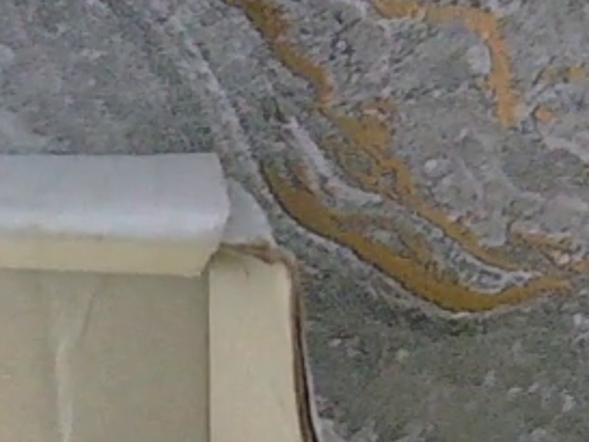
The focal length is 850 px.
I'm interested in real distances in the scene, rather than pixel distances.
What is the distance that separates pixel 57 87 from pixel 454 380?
5.2 centimetres

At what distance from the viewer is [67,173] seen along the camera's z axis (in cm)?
8.0

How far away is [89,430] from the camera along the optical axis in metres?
0.088

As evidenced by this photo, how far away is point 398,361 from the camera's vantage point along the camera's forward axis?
0.298 feet

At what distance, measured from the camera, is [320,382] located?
0.090 m

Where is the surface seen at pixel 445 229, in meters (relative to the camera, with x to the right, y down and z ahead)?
(0.016, 0.001, 0.088)

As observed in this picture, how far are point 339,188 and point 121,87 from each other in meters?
0.024

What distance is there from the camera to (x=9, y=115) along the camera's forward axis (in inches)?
3.20

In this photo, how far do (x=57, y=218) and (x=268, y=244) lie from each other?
0.021 m

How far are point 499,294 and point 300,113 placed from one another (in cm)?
2.9

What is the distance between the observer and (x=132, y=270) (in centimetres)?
8.1

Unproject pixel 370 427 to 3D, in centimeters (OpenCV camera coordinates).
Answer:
(0.8, 2.3, 9.2)

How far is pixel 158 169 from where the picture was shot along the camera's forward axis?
0.266ft

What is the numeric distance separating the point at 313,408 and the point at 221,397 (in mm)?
10

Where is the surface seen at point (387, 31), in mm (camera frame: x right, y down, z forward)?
(9, -19, 83)

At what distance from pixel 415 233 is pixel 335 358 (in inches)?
0.63

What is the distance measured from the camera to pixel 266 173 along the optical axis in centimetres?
8.5

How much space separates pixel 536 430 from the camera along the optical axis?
0.094 meters
